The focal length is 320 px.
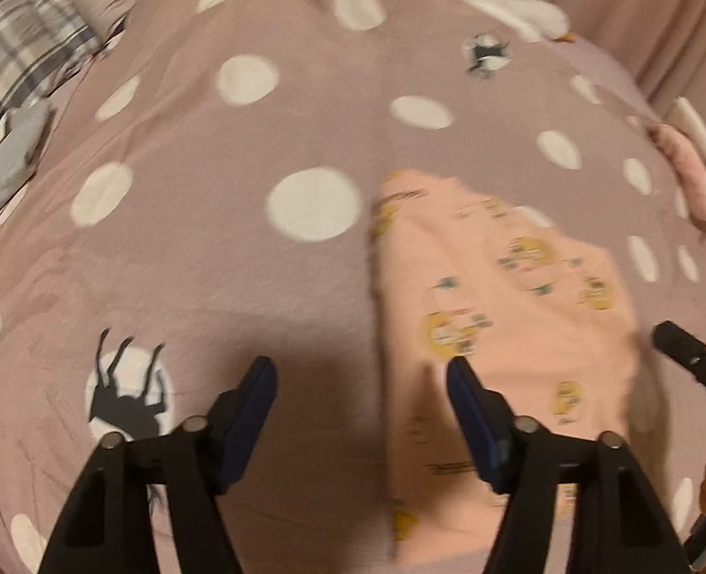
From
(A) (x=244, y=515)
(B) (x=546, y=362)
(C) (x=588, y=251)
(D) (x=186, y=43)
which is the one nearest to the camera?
(A) (x=244, y=515)

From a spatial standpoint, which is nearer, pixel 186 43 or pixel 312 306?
pixel 312 306

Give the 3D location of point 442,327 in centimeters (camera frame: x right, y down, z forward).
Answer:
(4.7, 2.1, 15.9)

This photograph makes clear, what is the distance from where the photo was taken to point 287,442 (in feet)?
0.48

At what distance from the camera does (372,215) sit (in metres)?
0.22

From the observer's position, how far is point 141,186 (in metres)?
0.21

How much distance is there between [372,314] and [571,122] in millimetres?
421

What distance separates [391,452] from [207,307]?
131mm

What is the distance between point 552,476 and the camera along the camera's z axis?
0.168 feet

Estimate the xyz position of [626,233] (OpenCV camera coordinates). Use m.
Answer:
(0.330, -0.063, 0.267)

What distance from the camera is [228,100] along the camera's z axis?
25.7 centimetres

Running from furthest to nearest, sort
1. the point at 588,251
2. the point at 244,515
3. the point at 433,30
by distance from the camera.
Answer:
the point at 433,30, the point at 588,251, the point at 244,515

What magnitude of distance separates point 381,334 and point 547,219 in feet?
0.66

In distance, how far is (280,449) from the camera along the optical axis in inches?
5.66

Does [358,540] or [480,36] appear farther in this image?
[480,36]

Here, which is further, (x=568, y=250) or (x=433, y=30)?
(x=433, y=30)

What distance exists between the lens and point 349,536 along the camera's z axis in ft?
0.41

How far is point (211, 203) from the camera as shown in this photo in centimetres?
20.8

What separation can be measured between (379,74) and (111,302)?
1.161 ft

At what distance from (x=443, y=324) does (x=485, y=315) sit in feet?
0.10

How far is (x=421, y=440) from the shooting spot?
0.435ft

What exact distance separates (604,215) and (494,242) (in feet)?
0.71

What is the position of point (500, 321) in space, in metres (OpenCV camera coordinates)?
(0.088, 0.021, 0.171)
